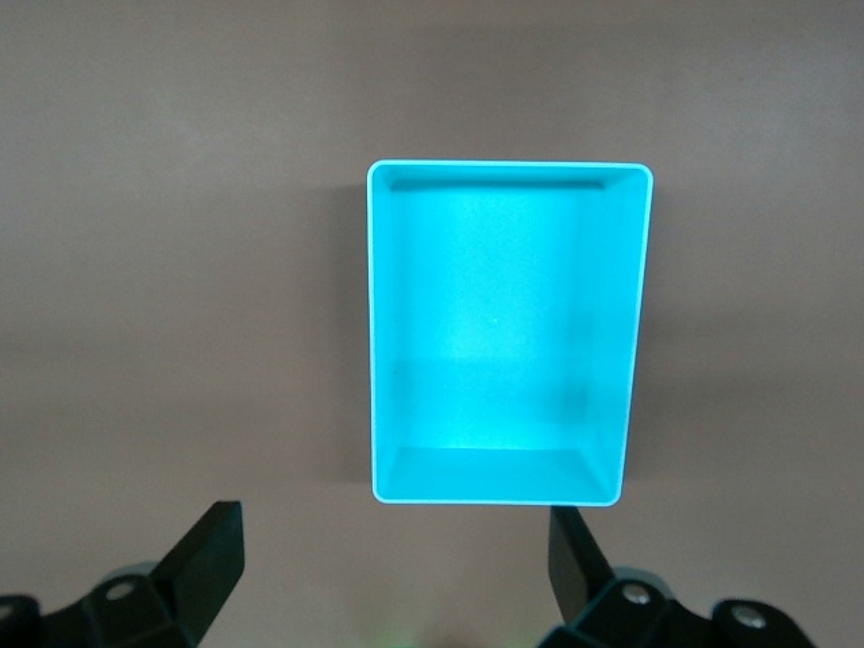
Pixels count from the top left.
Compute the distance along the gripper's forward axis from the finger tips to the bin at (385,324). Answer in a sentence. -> The bin at (385,324) lies ahead of the gripper tips, along the gripper axis, by 356 mm.
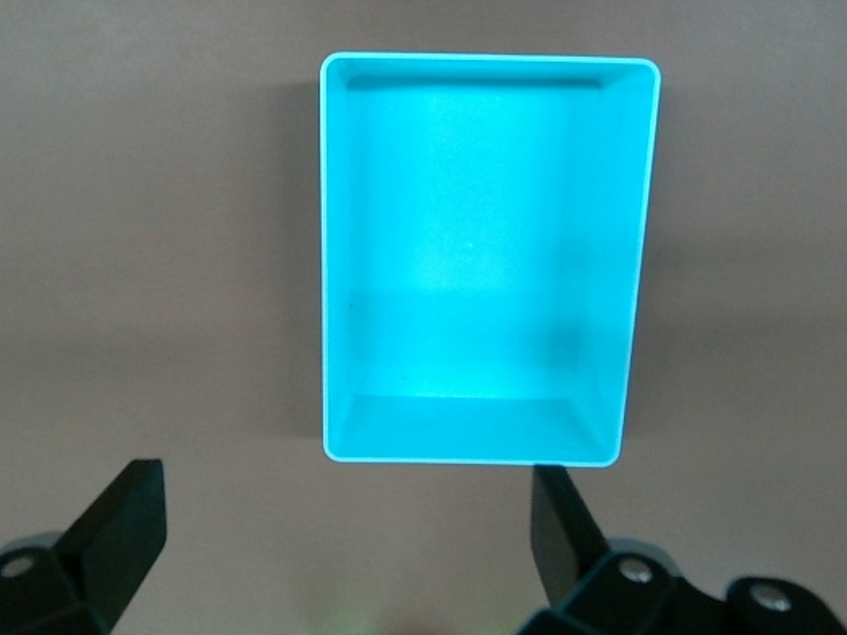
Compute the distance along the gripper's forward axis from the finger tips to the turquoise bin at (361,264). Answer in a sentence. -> The turquoise bin at (361,264) lies ahead of the gripper tips, along the gripper axis, by 393 mm.
